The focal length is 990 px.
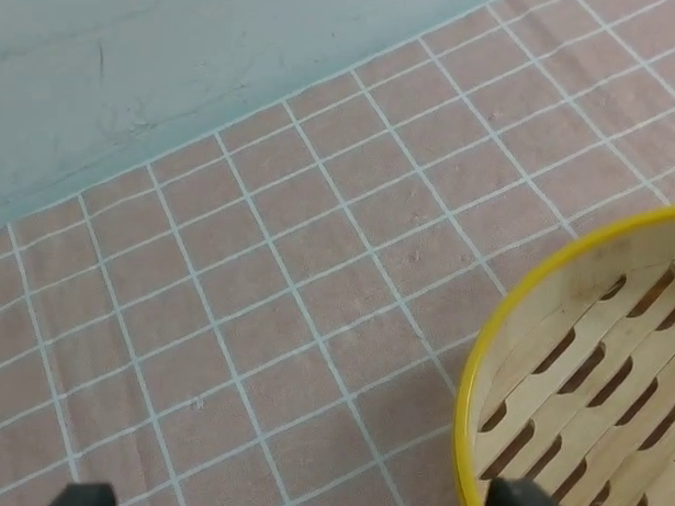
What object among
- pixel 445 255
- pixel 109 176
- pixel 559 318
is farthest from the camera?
pixel 109 176

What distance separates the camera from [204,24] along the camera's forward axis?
585 millimetres

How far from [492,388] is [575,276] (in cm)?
6.5

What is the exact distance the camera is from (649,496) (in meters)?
0.415

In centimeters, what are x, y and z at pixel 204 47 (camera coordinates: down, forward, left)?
(-12.3, 59.6, 8.0)

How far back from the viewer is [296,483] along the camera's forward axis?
1.550 feet

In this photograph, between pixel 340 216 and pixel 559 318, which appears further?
pixel 340 216

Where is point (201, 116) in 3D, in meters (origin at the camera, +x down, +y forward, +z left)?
(-0.087, 0.631, 0.087)

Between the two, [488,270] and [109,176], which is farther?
[109,176]

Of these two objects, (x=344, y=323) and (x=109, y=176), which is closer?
(x=344, y=323)

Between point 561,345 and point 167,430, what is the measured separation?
20.1 centimetres

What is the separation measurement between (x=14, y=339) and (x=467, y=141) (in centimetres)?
28.8

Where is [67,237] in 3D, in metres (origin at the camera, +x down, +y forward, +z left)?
(-0.010, 0.606, 0.167)

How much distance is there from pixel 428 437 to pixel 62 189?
0.294 m

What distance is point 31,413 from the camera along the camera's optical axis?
52.7 cm

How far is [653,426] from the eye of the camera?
0.435 m

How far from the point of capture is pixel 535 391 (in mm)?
453

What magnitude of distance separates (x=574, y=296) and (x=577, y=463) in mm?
84

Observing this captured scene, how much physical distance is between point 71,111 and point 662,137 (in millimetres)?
338

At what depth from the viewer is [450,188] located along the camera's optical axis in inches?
22.48

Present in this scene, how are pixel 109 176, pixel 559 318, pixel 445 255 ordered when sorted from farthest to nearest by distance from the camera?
1. pixel 109 176
2. pixel 445 255
3. pixel 559 318

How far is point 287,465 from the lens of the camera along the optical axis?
0.479 meters

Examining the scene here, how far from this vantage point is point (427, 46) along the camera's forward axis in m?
0.652
